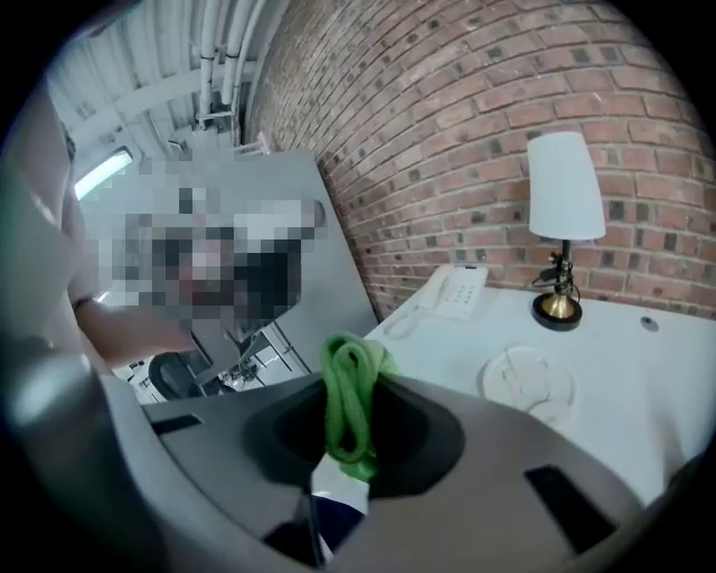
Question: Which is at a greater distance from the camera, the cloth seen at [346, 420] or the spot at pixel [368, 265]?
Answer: The spot at pixel [368, 265] sits farther back.

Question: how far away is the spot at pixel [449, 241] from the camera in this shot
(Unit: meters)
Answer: About 0.525 metres.

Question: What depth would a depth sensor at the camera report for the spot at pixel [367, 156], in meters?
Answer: Approximately 0.569 metres.

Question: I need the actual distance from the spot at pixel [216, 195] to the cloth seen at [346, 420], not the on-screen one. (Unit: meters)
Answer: That's roughly 0.789 metres.

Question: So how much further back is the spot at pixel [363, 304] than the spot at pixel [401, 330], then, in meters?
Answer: Close to 0.492 metres.

